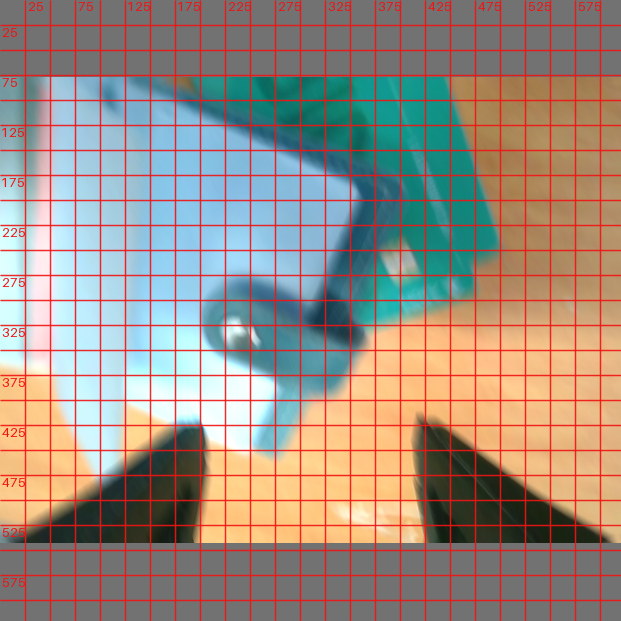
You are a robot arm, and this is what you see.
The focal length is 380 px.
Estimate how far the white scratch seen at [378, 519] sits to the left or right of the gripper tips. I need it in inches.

right 1.2 inches

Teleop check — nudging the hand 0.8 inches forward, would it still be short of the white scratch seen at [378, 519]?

yes

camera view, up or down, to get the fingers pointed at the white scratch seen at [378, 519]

down

